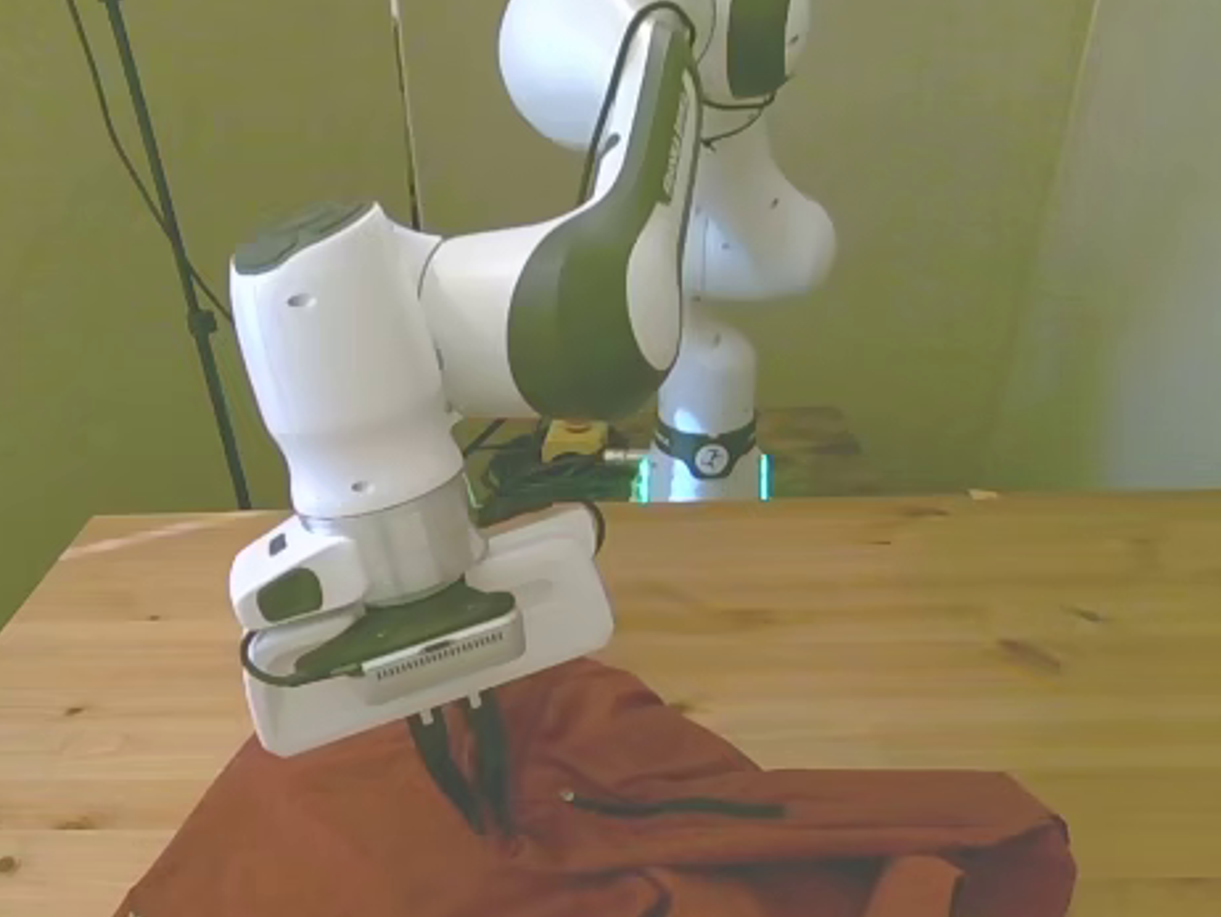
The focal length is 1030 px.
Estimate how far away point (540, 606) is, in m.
0.550
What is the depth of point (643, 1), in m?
0.589
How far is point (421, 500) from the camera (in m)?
0.485
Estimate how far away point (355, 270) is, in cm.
44.3
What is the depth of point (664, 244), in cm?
50.3
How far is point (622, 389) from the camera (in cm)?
48.7
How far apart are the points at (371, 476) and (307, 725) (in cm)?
14.6
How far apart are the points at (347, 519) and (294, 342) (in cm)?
8.4
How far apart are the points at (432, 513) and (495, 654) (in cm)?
9.9
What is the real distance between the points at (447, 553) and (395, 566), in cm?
2.7
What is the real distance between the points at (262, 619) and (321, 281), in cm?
16.2
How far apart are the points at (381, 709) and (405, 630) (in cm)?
4.6
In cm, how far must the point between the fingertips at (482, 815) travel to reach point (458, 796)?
3.0
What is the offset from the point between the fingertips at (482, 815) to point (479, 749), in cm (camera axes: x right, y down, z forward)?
0.1, -4.4, -3.1
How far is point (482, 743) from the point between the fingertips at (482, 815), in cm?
5.7
